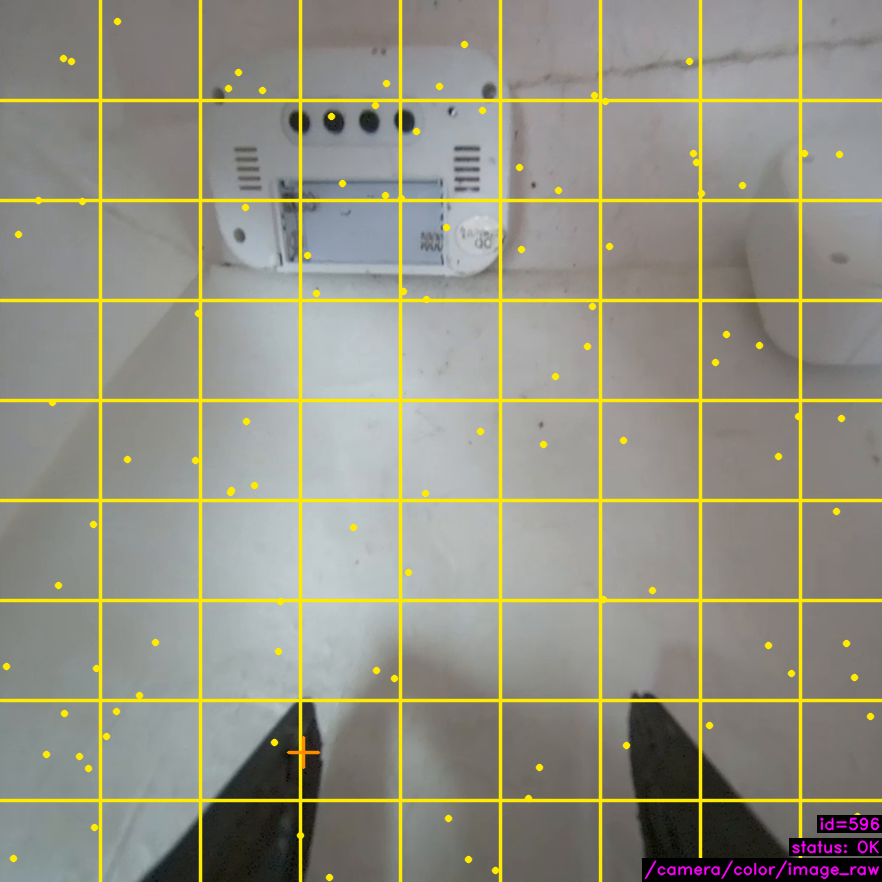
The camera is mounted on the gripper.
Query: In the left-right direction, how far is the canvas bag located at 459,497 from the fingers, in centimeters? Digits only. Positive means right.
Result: -0.4
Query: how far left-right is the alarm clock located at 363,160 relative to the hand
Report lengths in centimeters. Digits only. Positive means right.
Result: -3.6
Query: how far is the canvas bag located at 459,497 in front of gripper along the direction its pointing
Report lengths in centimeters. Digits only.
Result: 5.4
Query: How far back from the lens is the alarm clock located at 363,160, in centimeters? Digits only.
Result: 15.9
